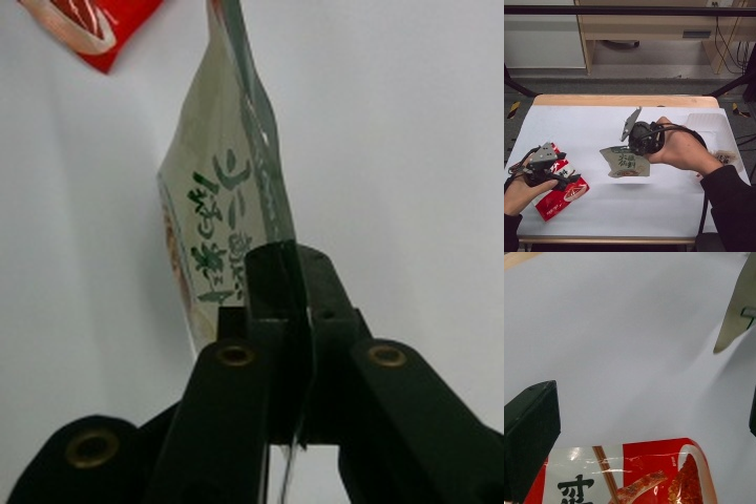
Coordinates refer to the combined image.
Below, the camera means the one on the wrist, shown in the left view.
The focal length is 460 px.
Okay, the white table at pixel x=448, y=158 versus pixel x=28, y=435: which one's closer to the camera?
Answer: Of pixel x=28, y=435 and the white table at pixel x=448, y=158, the one nearer the lens is pixel x=28, y=435.
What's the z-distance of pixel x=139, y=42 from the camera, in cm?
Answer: Along the camera's viewing axis, pixel x=139, y=42 is 27.8 cm out.
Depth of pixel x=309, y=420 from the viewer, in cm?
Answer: Pixel x=309, y=420 is at a depth of 7.9 cm.
